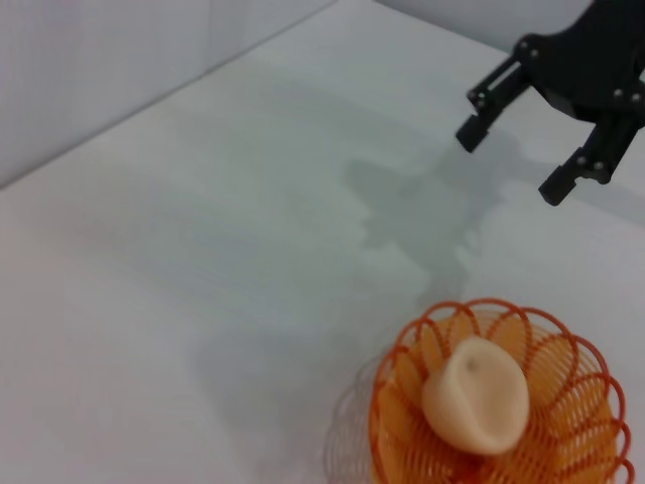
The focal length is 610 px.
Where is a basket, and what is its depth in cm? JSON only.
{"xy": [595, 383], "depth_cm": 36.2}
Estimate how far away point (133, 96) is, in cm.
54.4
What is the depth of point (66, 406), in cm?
33.4
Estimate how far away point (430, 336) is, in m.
0.375
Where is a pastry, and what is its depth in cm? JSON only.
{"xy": [476, 396], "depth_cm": 33.9}
